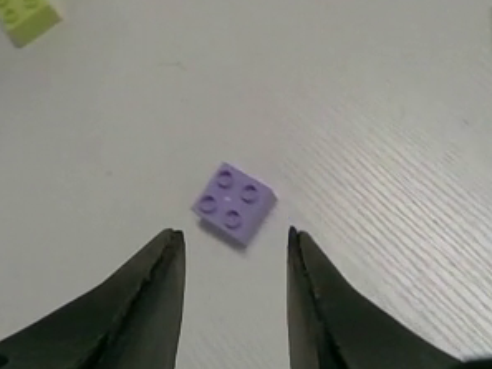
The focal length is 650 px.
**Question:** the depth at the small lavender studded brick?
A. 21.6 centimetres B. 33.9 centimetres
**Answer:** B. 33.9 centimetres

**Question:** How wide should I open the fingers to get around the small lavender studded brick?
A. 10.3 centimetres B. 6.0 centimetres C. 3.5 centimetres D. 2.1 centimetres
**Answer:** C. 3.5 centimetres

